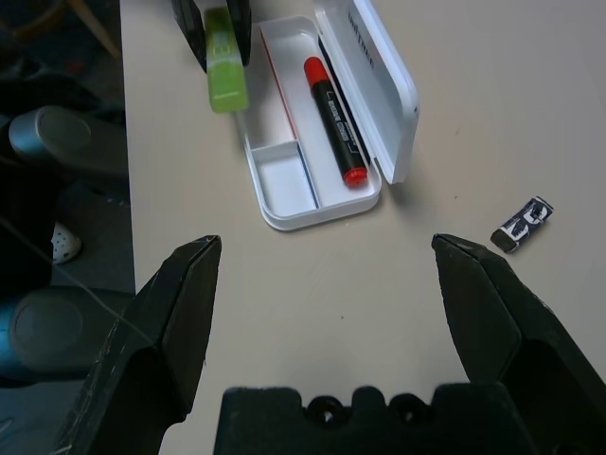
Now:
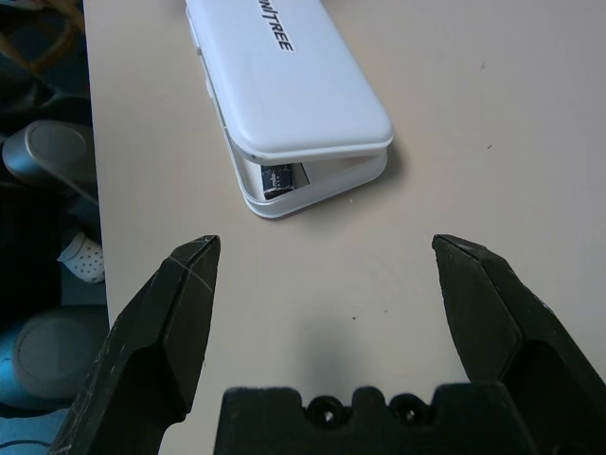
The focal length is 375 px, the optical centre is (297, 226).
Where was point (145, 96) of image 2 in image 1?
[175, 108]
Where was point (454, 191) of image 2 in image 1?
[430, 227]
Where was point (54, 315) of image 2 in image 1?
[50, 293]
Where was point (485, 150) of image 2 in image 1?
[456, 197]
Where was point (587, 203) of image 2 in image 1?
[526, 249]
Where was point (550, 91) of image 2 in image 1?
[509, 158]
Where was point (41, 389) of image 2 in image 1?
[33, 361]
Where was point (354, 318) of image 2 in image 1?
[344, 320]
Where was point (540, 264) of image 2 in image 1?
hidden
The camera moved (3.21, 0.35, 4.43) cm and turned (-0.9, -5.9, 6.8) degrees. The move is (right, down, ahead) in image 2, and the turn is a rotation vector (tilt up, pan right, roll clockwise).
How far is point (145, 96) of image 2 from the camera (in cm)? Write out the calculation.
In image 1: (175, 108)
Lens distortion: small
With the camera's turn undone = (175, 108) rotated by (0.9, 5.9, -6.8) degrees = (203, 118)
Disparity in x = 203 - 145 = 58 px
Pixels from centre = 203 - 297 = -94 px
Depth = (focal length · move right - pixels from centre · move ahead) / disparity = (375 · 3.21 - (-94) · 4.43) / 58 = (1203.75 - (-416.42)) / 58 = 1620.17 / 58 = 27.9 cm
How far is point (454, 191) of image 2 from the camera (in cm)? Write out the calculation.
In image 1: (430, 227)
Lens distortion: small
With the camera's turn undone = (430, 227) rotated by (0.9, 5.9, -6.8) degrees = (474, 202)
Disparity in x = 474 - 454 = 20 px
Pixels from centre = 474 - 297 = 177 px
Depth = (focal length · move right - pixels from centre · move ahead) / disparity = (375 · 3.21 - 177 · 4.43) / 20 = (1203.75 - 784.11) / 20 = 419.64 / 20 = 21.0 cm
